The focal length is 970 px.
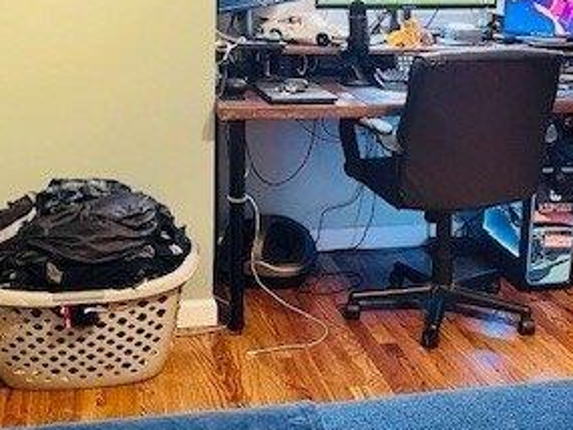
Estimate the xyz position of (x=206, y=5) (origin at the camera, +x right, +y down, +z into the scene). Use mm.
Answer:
(-246, -649, 2997)

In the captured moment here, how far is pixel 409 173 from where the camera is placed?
9.62ft

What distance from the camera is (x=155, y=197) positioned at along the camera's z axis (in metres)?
3.16

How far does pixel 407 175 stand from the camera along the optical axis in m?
2.94

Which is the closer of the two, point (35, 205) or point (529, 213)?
point (35, 205)

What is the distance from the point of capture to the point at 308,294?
3585 mm

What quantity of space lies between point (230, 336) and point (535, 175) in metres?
1.12

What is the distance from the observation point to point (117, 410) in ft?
9.03

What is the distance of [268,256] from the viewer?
12.0ft

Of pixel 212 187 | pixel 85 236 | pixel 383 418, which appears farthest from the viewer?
pixel 212 187

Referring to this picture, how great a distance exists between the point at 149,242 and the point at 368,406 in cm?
127

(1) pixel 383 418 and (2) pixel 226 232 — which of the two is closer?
(1) pixel 383 418

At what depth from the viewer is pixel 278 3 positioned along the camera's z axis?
11.2 feet

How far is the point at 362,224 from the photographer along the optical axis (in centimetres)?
408

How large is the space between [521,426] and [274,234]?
85.1 inches

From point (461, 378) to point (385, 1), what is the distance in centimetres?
140

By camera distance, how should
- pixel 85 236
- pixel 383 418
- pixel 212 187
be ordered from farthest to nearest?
1. pixel 212 187
2. pixel 85 236
3. pixel 383 418

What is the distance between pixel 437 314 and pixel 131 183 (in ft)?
3.52

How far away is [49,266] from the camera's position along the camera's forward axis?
2.68m

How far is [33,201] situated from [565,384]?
1.78 m

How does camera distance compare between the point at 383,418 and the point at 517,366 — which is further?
the point at 517,366

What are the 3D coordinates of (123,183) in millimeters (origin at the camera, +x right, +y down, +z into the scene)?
(-500, -99, 3067)

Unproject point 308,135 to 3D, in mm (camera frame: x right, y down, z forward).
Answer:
(90, -318, 3871)
